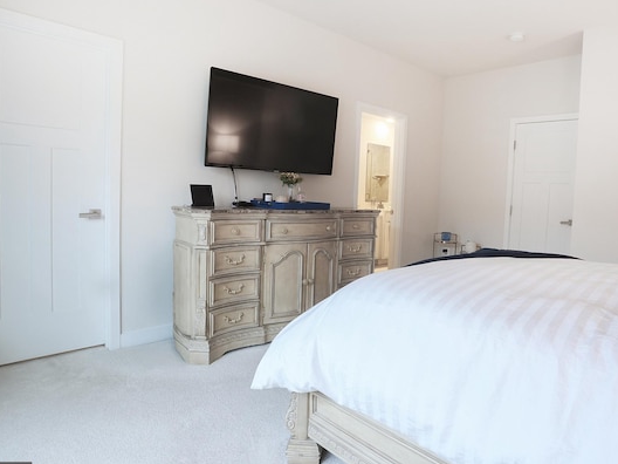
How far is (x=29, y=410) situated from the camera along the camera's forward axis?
2223 mm

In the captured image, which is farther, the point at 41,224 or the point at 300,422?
the point at 41,224

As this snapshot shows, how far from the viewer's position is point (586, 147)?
12.8 feet

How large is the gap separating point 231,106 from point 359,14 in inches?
57.0

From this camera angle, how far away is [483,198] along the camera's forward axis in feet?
17.4

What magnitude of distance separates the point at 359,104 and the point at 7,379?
368 centimetres

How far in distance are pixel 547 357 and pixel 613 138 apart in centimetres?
355

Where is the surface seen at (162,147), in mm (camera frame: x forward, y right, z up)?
(3224, -1039, 601)

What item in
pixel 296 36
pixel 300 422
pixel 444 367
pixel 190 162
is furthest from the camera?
pixel 296 36

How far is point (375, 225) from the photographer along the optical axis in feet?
13.2

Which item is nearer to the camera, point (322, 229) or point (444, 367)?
point (444, 367)

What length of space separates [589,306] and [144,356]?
262 cm

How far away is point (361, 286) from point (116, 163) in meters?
2.10

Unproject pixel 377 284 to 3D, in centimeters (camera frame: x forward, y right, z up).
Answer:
(167, 26, -20)

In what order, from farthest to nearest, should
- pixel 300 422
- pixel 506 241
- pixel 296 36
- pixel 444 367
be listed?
pixel 506 241 → pixel 296 36 → pixel 300 422 → pixel 444 367

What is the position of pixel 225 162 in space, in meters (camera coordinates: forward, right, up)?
(3.40, -0.63, 0.52)

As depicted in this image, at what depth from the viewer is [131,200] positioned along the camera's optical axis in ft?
10.2

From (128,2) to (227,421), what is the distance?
2.68m

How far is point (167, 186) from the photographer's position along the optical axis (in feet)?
10.7

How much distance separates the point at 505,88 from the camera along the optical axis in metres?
5.07

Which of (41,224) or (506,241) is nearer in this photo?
(41,224)

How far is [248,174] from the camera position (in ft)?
12.2

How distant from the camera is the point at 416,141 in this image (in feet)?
17.5
